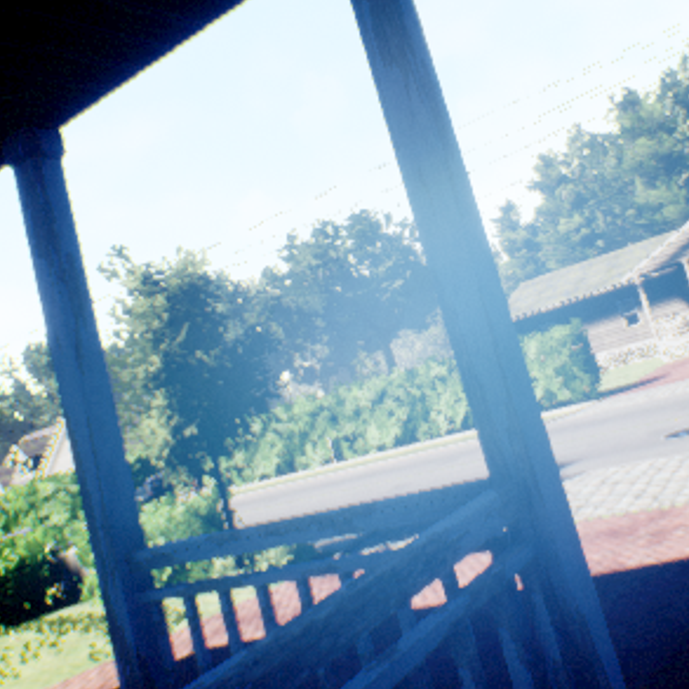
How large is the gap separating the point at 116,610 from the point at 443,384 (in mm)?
28708

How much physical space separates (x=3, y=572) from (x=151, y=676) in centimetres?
1687

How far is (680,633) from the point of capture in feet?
19.8

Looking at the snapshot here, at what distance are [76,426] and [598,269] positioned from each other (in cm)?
4346

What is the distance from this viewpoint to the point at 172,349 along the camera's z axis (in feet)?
50.4

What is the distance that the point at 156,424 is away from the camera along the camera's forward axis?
49.1ft

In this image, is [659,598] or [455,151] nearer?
[455,151]

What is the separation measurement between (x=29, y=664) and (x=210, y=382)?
537 centimetres

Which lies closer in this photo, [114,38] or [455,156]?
[455,156]

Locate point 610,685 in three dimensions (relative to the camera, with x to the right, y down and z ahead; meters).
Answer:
(0.95, 1.19, 2.75)

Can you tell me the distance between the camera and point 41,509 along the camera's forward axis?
170 ft

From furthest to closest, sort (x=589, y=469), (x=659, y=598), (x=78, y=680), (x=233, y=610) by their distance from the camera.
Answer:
(x=589, y=469), (x=78, y=680), (x=659, y=598), (x=233, y=610)

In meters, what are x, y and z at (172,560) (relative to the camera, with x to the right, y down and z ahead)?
(-0.83, 1.05, 4.12)

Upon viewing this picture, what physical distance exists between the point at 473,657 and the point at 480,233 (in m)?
1.47

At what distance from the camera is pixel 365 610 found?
201cm

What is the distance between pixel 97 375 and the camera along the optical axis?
446 cm

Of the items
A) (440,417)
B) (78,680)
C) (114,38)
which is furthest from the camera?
(440,417)

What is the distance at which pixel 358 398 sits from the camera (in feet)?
115

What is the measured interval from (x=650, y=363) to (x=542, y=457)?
38074 mm

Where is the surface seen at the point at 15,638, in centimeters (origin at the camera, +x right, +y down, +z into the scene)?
(-553, 491, 1476)

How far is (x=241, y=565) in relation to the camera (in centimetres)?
1580

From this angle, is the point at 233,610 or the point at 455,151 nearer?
the point at 455,151

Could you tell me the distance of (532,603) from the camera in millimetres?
2727
